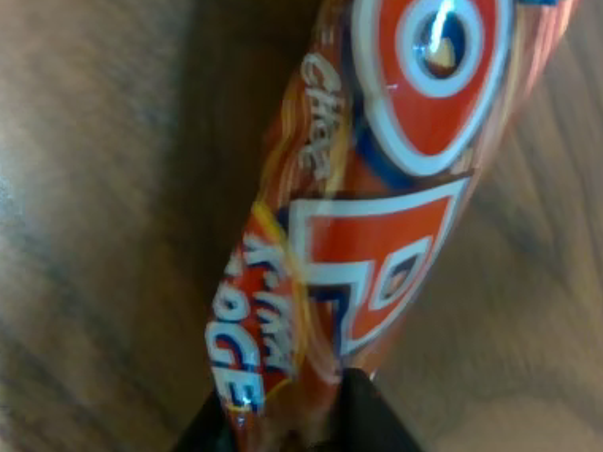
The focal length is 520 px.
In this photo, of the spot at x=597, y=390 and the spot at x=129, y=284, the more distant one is the spot at x=597, y=390.
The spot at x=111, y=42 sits 74 mm from the camera.
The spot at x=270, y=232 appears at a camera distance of 73 mm.
